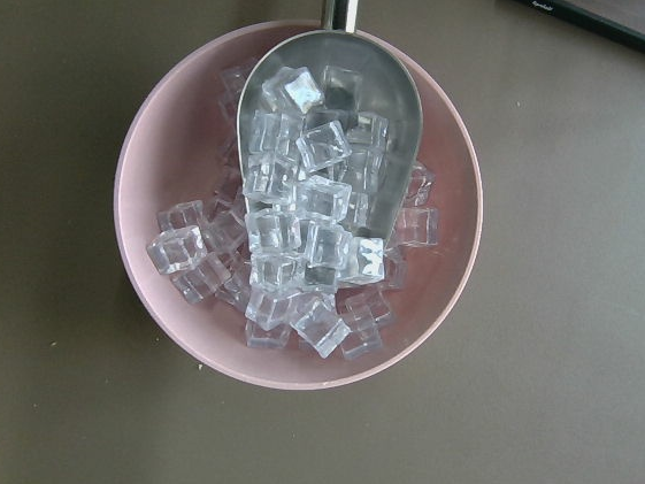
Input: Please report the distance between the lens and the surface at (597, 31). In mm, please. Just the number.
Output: 402
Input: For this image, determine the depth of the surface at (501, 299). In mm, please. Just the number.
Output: 403
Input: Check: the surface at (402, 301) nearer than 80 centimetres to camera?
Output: Yes.
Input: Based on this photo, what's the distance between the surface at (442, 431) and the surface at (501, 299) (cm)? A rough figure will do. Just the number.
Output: 11
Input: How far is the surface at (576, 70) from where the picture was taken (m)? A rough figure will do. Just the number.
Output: 0.41
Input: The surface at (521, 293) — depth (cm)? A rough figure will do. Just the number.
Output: 40
